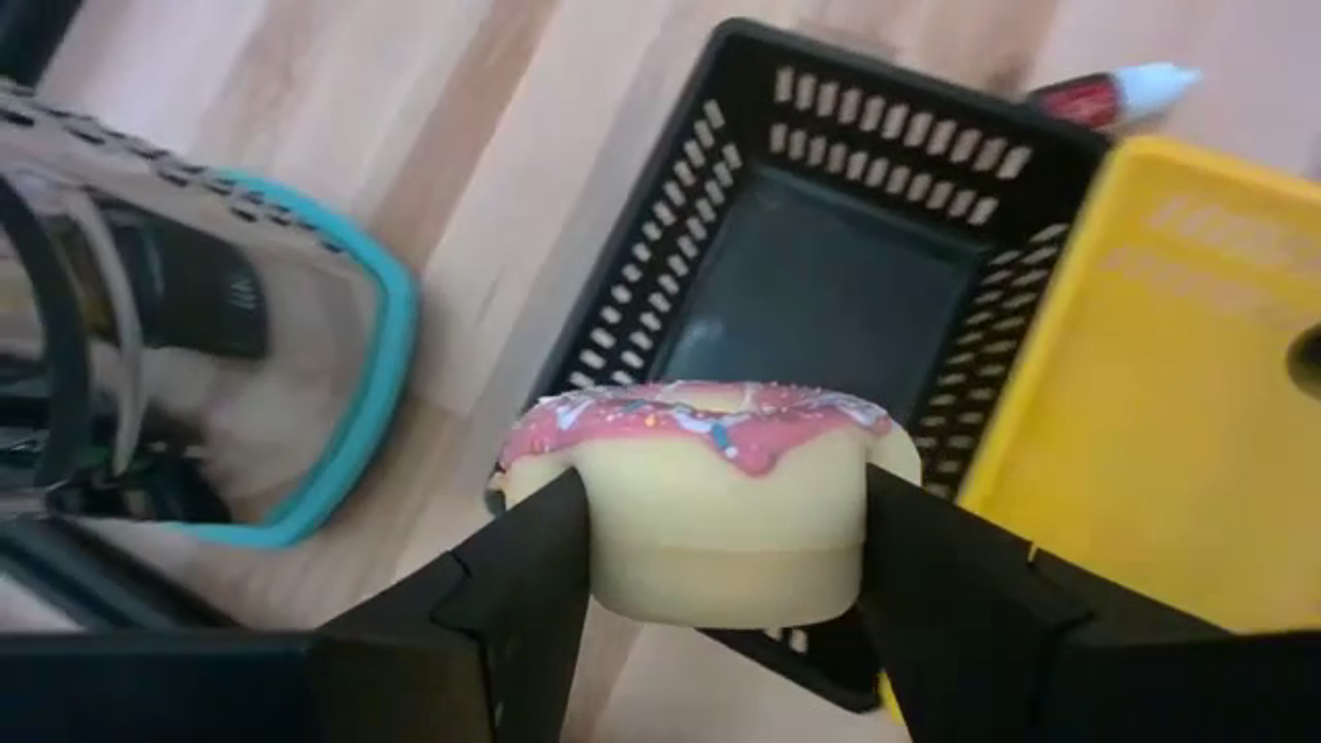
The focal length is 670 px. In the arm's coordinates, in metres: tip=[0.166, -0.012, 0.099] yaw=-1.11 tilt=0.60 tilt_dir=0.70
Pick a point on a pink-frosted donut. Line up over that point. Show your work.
Pink-frosted donut: pixel (711, 496)
Spot straight below the gripper: (726, 494)
Offset right in the picture ~ -0.001 m
Offset up in the picture ~ -0.002 m
Picture right, in the arm's axes = (cos(yaw), sin(yaw)) = (cos(-1.11), sin(-1.11)) = (0.445, -0.896)
Picture up, in the arm's axes = (-sin(yaw), cos(yaw)) = (0.896, 0.445)
Move = offset right * picture right + offset up * picture up = -0.001 * (0.445, -0.896) + (-0.002) * (0.896, 0.445) = (-0.002, 0.000) m
Goal = tip + move = (0.166, -0.012) + (-0.002, 0.000) = (0.164, -0.012) m
Distance to move = sqrt((-0.002)**2 + 0.000**2) = 0.002 m
Lined up already (within 0.02 m)? 0.002 < 0.02, so yes
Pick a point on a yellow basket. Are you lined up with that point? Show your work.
Yellow basket: pixel (1177, 393)
Spot straight below the gripper: (726, 494)
Offset right in the picture ~ 0.132 m
Offset up in the picture ~ 0.035 m
Picture right, in the arm's axes = (cos(yaw), sin(yaw)) = (cos(-1.11), sin(-1.11)) = (0.445, -0.896)
Picture up, in the arm's axes = (-sin(yaw), cos(yaw)) = (0.896, 0.445)
Move = offset right * picture right + offset up * picture up = 0.132 * (0.445, -0.896) + 0.035 * (0.896, 0.445) = (0.090, -0.103) m
Goal = tip + move = (0.166, -0.012) + (0.090, -0.103) = (0.256, -0.115) m
Distance to move = sqrt(0.090**2 + (-0.103)**2) = 0.137 m
Lined up (within 0.02 m)? 0.137 >= 0.02, so no
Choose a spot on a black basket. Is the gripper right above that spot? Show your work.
Black basket: pixel (828, 310)
Spot straight below the gripper: (726, 494)
Offset right in the picture ~ 0.027 m
Offset up in the picture ~ 0.068 m
Picture right, in the arm's axes = (cos(yaw), sin(yaw)) = (cos(-1.11), sin(-1.11)) = (0.445, -0.896)
Picture up, in the arm's axes = (-sin(yaw), cos(yaw)) = (0.896, 0.445)
Move = offset right * picture right + offset up * picture up = 0.027 * (0.445, -0.896) + 0.068 * (0.896, 0.445) = (0.073, 0.006) m
Goal = tip + move = (0.166, -0.012) + (0.073, 0.006) = (0.239, -0.006) m
Distance to move = sqrt(0.073**2 + 0.006**2) = 0.073 m
Lined up (within 0.02 m)? 0.073 >= 0.02, so no
